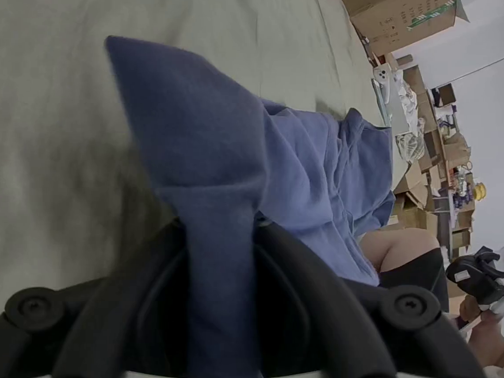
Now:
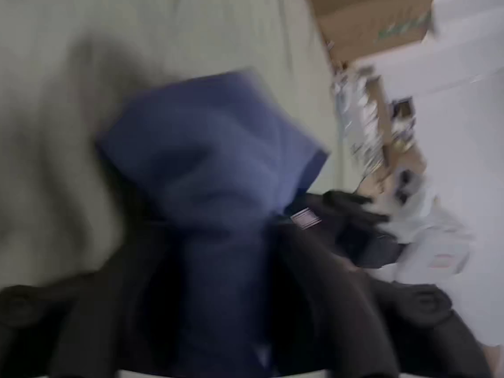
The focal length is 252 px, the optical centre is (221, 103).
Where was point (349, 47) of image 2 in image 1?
[384, 41]
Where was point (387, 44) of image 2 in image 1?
[420, 31]
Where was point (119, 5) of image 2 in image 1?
[227, 44]
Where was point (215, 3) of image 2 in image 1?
[276, 27]
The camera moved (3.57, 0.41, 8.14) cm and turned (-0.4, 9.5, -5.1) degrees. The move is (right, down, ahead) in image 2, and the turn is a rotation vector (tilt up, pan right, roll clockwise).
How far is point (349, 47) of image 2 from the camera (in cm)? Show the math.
Same point in image 1: (384, 41)
Lens distortion: too large to triangulate
Estimated depth ≈ 105.6 cm
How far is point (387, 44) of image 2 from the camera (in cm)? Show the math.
Same point in image 1: (420, 31)
Lens distortion: too large to triangulate
Estimated depth ≈ 102.8 cm
